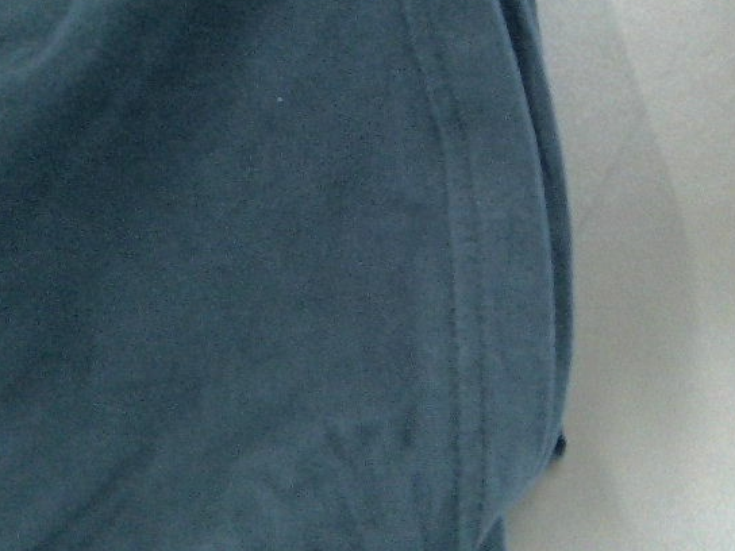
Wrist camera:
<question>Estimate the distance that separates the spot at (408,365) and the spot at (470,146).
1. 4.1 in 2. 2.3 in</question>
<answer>2.</answer>
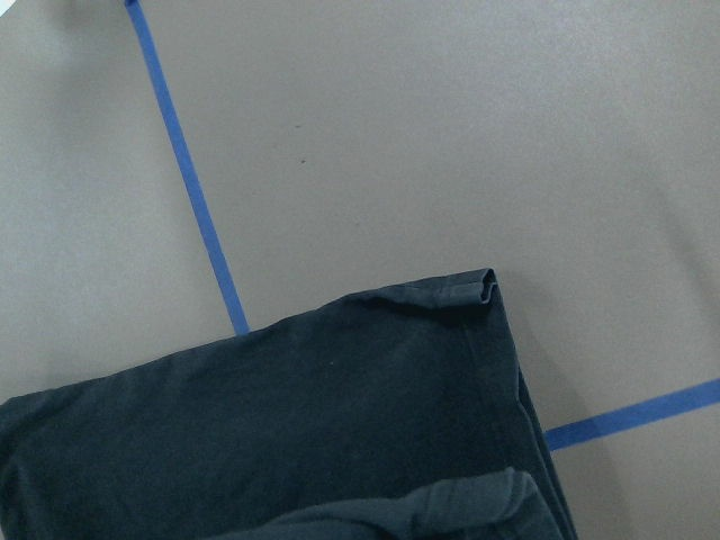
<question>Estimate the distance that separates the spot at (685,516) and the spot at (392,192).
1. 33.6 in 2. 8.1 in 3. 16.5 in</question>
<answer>2.</answer>
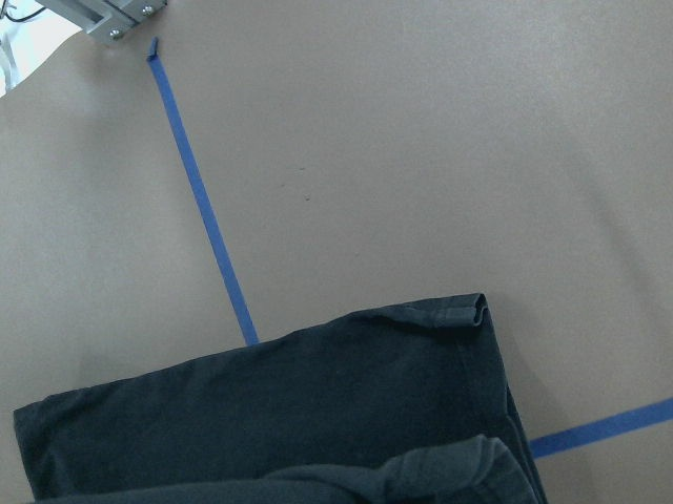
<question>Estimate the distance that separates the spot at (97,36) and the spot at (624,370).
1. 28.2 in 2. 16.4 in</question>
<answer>2.</answer>
